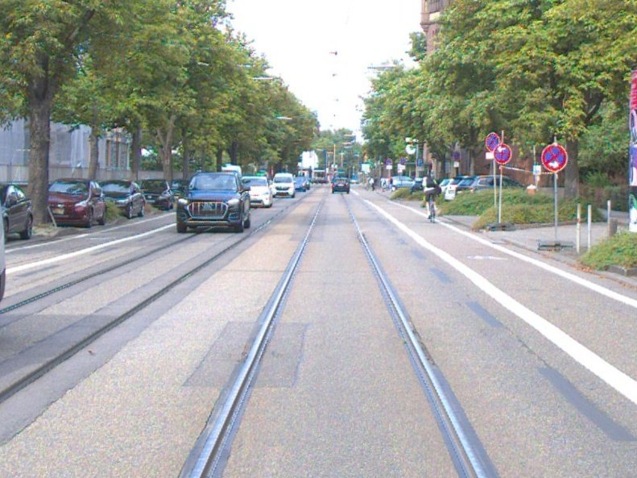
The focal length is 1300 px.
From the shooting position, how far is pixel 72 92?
45945 mm

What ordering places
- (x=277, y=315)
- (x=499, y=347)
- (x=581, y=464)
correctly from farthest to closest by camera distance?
(x=277, y=315) → (x=499, y=347) → (x=581, y=464)

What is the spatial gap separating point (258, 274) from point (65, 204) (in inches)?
857

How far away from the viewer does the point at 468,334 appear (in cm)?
1291

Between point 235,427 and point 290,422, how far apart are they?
1.14ft

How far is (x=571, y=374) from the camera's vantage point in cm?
1048

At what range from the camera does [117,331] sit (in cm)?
1300

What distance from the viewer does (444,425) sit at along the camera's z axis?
8.11 metres

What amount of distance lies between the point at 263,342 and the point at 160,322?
191 cm

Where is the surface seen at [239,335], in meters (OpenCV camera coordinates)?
(-0.76, 0.88, 12.62)

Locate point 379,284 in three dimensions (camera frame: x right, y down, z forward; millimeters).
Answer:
(881, 626, 18821)

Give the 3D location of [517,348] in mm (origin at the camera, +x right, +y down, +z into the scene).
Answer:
(1834, 958, 12001)

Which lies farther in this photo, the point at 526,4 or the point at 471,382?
the point at 526,4

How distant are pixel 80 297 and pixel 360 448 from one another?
377 inches

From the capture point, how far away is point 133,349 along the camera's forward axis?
1151 cm

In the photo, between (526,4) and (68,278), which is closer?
(68,278)

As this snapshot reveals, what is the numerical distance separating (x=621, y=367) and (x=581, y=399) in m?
1.87

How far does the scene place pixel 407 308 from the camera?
51.4ft

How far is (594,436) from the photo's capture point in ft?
25.6

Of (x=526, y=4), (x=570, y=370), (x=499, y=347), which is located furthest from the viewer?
(x=526, y=4)

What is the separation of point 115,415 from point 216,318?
18.9 feet

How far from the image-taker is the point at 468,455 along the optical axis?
24.1 feet
